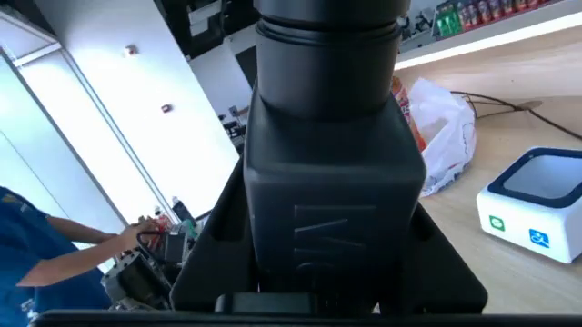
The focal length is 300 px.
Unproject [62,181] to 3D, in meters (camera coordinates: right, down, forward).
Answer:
(-1.577, 0.116, 2.027)

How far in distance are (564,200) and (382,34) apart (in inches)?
13.28

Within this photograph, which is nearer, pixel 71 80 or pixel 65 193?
pixel 65 193

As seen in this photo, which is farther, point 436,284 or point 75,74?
point 75,74

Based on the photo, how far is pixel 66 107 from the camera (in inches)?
112.03

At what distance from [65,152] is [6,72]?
1.897ft

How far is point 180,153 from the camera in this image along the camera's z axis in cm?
309.5

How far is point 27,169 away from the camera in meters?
1.960

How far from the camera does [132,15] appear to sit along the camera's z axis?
2.839 meters

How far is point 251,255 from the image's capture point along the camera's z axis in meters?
0.076

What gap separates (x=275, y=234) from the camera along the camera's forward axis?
2.61 inches

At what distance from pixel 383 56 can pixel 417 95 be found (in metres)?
0.652

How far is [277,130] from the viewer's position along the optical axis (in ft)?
0.211

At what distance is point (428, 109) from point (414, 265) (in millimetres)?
643

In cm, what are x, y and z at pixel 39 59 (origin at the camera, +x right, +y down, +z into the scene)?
(-235.3, -98.2, 274.7)

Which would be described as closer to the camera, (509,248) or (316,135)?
(316,135)

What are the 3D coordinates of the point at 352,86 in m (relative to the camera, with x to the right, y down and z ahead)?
(0.013, -0.016, 0.062)

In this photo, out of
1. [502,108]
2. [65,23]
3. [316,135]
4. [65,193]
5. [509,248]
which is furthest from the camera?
[65,23]

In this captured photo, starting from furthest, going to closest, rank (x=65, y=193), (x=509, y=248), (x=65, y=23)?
(x=65, y=23) > (x=65, y=193) > (x=509, y=248)

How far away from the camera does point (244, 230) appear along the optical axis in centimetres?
8.3

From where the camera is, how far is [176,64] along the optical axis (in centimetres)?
296.4

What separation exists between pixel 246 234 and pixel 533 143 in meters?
0.583
